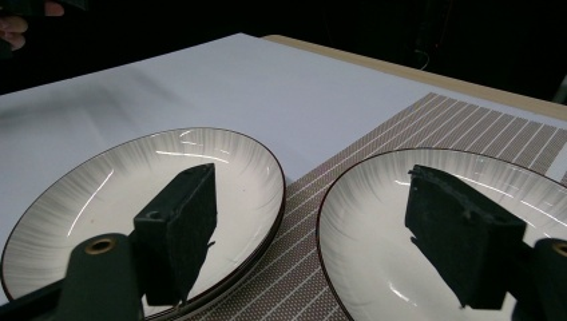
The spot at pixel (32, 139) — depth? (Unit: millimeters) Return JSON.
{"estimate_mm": 356}
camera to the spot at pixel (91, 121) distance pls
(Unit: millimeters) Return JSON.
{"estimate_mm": 385}
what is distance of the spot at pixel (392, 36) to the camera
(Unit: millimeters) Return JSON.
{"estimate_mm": 1380}
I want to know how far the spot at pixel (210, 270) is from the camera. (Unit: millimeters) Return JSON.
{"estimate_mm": 188}
